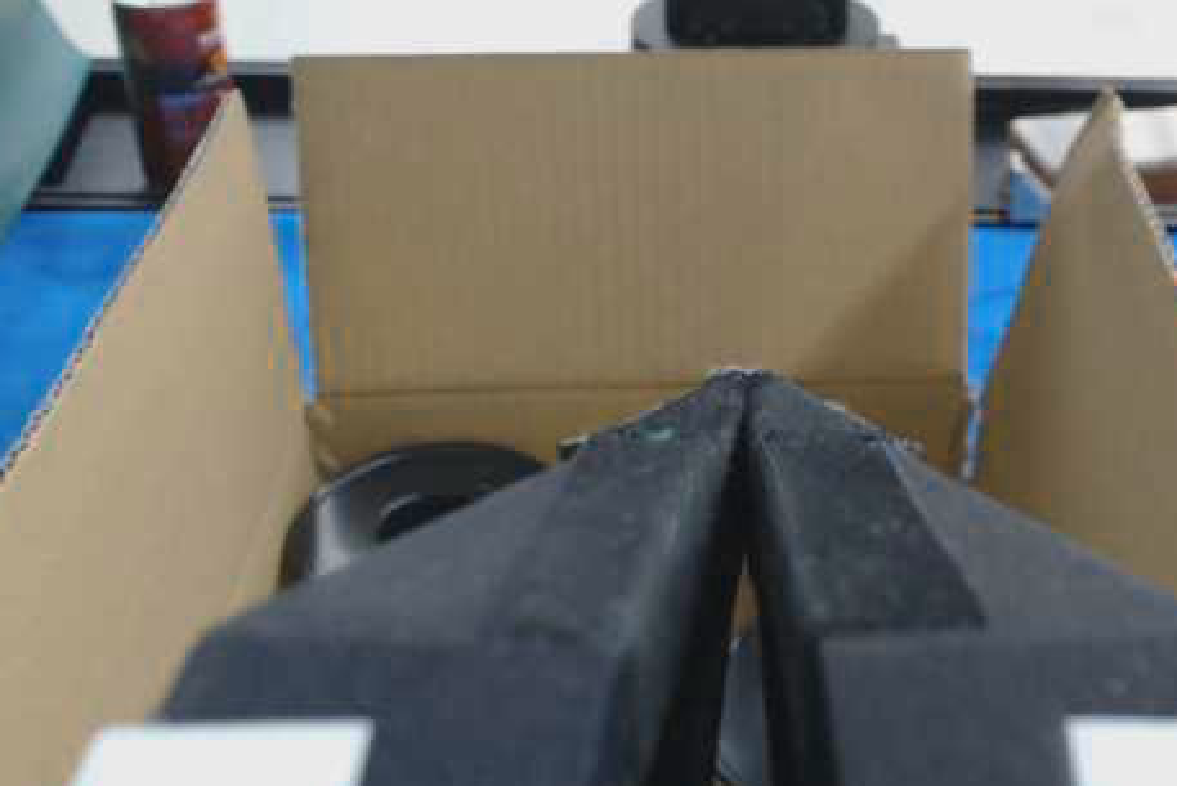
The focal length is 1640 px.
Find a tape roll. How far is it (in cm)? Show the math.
Pixel: (410, 485)
Edge pixels: (284, 548), (492, 446)
Size in the image = sqrt((492 - 284)^2 + (548 - 446)^2) = 232 px
Actual size: about 6.6 cm
Depth = focal length * actual size / size in the image = 1640 * 6.6 / 232 = 46.7 cm
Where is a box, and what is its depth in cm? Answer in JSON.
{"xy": [547, 238], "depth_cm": 47.1}
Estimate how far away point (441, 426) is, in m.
0.496
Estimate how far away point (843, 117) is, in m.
0.459
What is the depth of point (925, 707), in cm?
7.3
